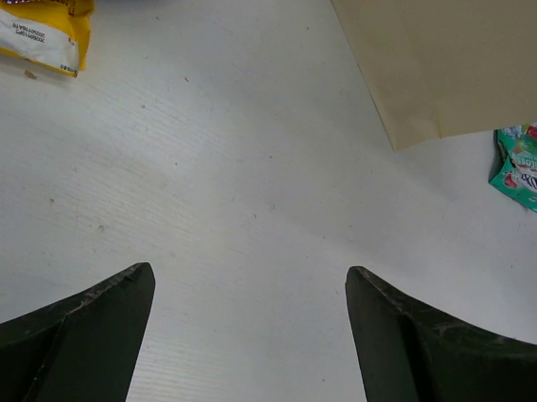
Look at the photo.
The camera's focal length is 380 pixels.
How far must the jaws travel forward to reach the level of the paper bag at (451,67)? [cm]
Approx. 25.6 centimeters.
How far should you strafe to line up with the paper bag? [cm]
18.0 centimeters right or so.
Which side would I find the yellow packet on relative to my fingers, left or right?
I'd say left.
Along the tool's pointing axis, how far past the tip is the yellow packet? [cm]
The yellow packet is 14.9 centimeters ahead.
